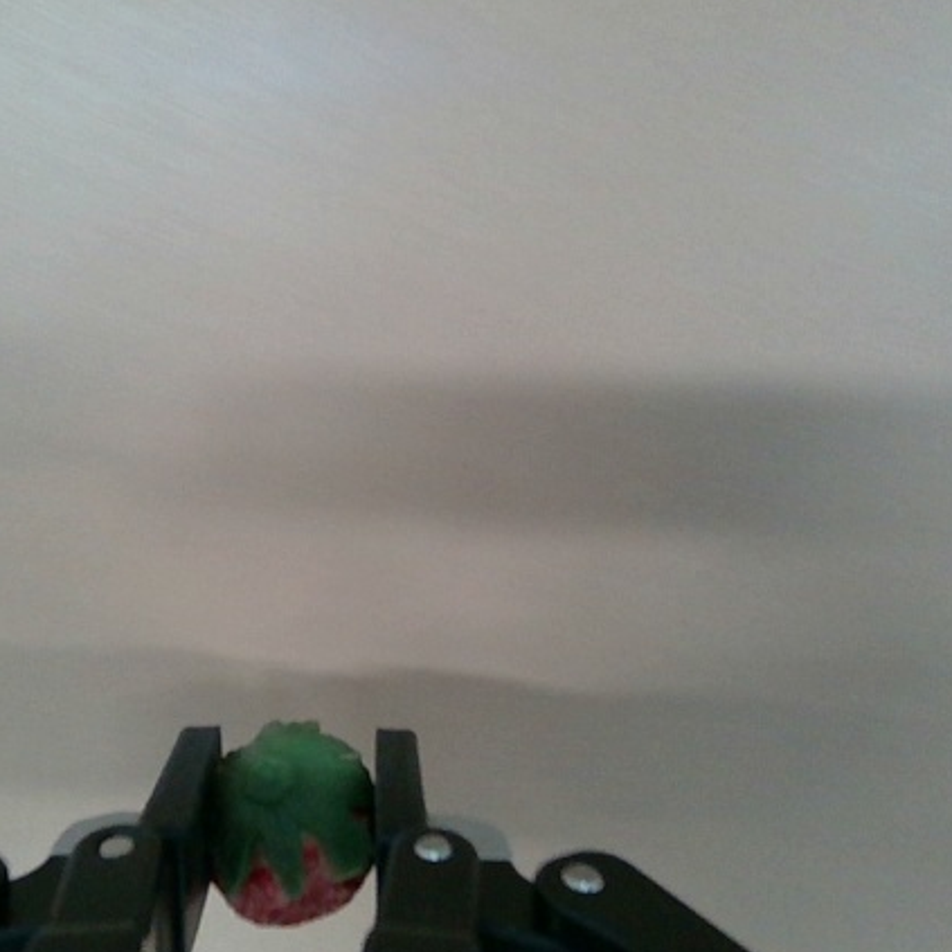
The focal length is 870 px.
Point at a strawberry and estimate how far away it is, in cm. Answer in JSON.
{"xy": [291, 793], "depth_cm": 13.5}
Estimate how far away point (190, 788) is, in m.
0.136
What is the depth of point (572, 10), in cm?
16.1
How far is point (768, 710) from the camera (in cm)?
19.2
